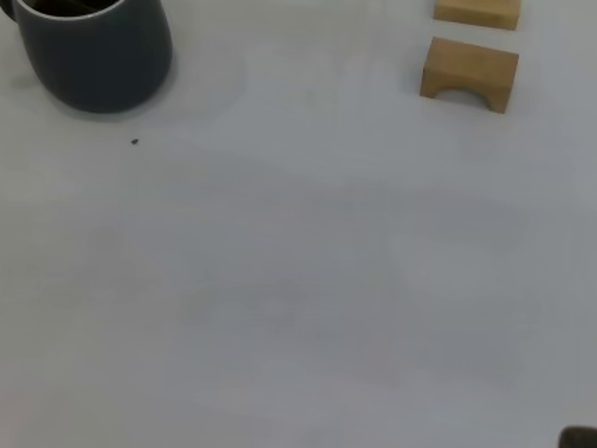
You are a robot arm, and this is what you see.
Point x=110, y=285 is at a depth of 20.3 in.
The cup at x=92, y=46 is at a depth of 20.7 in.
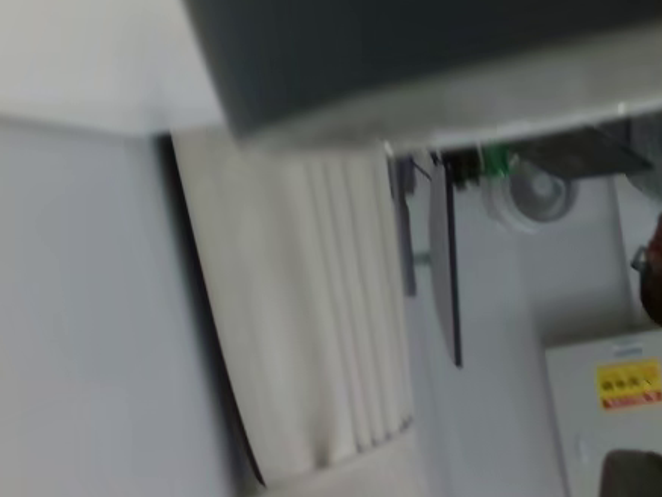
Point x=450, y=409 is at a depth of 137.3 in.
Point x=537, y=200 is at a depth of 122.5 in.
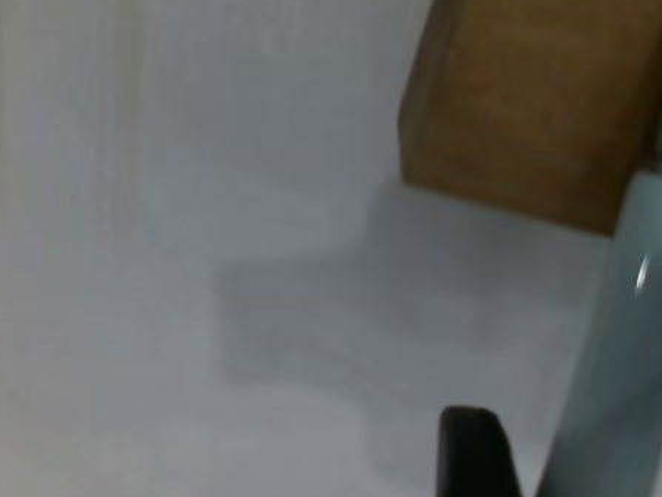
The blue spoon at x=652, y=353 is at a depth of 4.0 in.
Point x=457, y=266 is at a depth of 6.0 in.
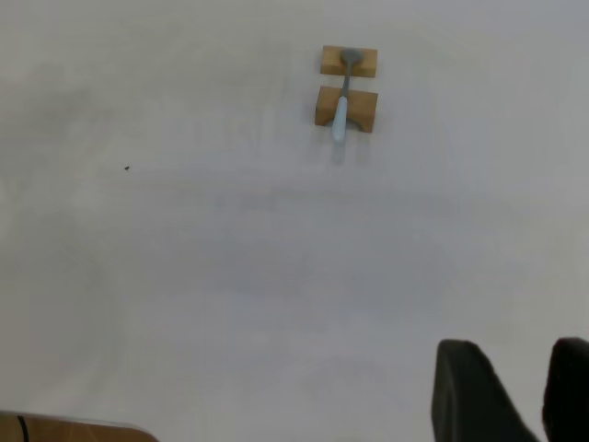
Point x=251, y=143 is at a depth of 22.6 in.
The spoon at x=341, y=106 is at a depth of 21.8 in.
